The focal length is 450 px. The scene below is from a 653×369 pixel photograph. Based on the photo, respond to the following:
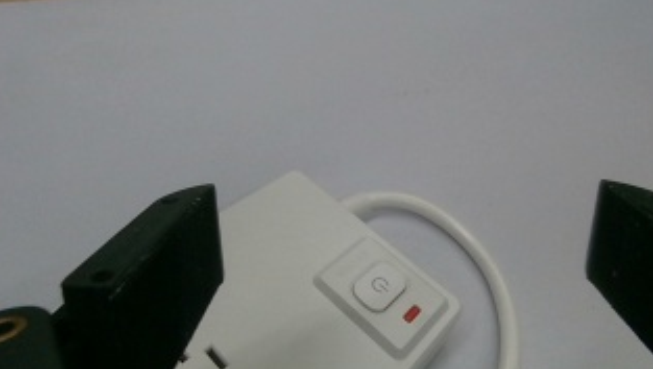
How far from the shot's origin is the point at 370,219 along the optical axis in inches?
7.91

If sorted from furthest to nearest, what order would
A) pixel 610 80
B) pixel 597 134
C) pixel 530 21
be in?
pixel 530 21 → pixel 610 80 → pixel 597 134

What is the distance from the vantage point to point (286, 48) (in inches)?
11.49

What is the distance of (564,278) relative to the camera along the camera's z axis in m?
0.191

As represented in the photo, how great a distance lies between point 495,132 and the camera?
257 mm

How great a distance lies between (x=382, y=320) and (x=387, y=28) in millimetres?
249

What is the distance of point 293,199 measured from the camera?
0.172 m

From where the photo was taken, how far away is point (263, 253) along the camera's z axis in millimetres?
154

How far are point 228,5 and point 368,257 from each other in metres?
0.242

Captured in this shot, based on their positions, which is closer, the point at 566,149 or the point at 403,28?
the point at 566,149

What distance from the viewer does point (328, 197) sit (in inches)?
6.87

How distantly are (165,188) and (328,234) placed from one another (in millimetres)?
81

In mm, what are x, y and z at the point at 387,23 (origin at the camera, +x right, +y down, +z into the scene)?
(46, -121, 336)

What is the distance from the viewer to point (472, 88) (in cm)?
28.7

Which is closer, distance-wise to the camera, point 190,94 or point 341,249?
point 341,249

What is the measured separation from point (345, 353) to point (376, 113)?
15.3 cm

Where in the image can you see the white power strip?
(311,326)

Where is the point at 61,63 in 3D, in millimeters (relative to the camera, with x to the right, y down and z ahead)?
(-143, -66, 252)
